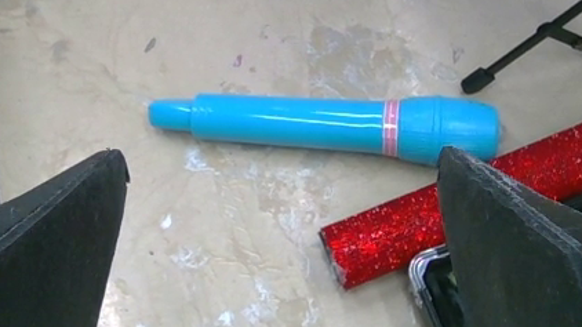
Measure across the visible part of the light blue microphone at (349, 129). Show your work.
True size ≈ 22.7 cm
Edge pixels: (157, 127), (498, 131)
Apparent size = √((498 - 157)² + (131 - 127)²) = 341 px
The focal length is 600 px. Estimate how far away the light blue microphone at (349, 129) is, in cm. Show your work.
Depth = focal length × true size / apparent size = 600 × 22.7 / 341 = 39.9 cm
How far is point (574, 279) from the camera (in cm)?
7.6
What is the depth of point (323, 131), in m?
0.388
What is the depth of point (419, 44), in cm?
44.8
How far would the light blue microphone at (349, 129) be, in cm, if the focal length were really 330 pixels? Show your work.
Depth = focal length × true size / apparent size = 330 × 22.7 / 341 = 22.0 cm
